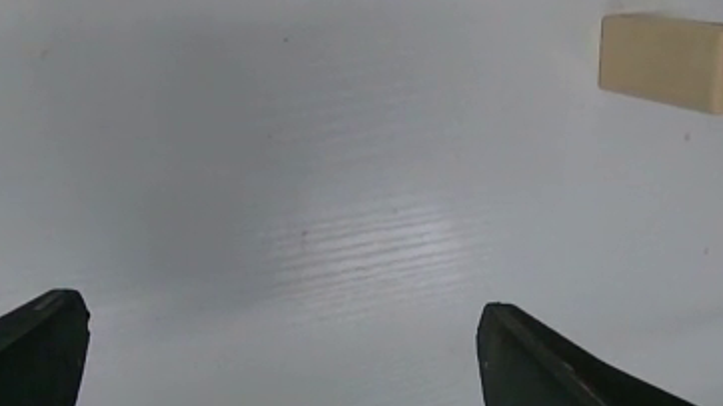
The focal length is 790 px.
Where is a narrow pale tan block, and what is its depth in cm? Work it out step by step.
Pixel: (662, 59)
Edge pixels: (669, 102), (679, 18)
Apparent size = √((679 − 669)² + (102 − 18)²) = 85 px
Actual size ≈ 3.0 cm
Depth = focal length × actual size / apparent size = 790 × 3.0 / 85 = 27.9 cm
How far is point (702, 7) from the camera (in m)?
0.331
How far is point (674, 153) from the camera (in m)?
0.350
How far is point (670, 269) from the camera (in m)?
0.372
